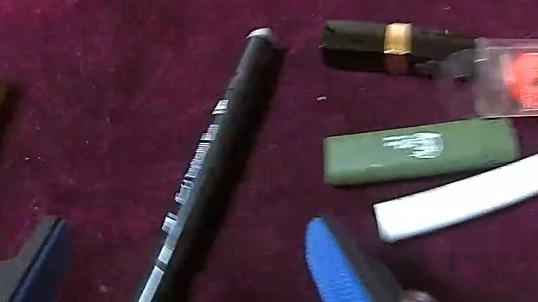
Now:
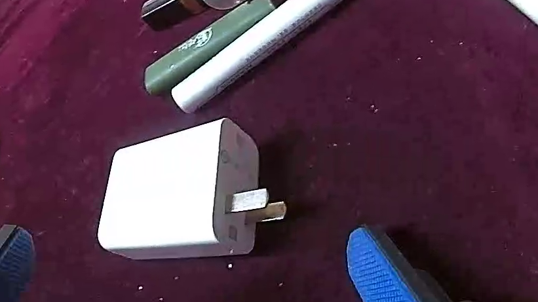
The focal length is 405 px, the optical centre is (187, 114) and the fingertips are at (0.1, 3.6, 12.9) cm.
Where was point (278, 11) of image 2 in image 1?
[523, 164]
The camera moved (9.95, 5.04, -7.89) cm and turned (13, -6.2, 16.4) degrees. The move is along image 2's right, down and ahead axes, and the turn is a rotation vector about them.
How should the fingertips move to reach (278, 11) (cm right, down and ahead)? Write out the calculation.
In image 1: (523, 164)
Lens distortion: too large to triangulate
Depth: about 17.3 cm
Right of the camera: about 4.0 cm
Down from the camera: about -4.6 cm
From the fingertips = (right, down, depth) - fingertips = (4.0, -4.6, 17.3) - (0.1, 3.6, 12.9) = (3.9, -8.2, 4.4) cm
Between the fingers? no
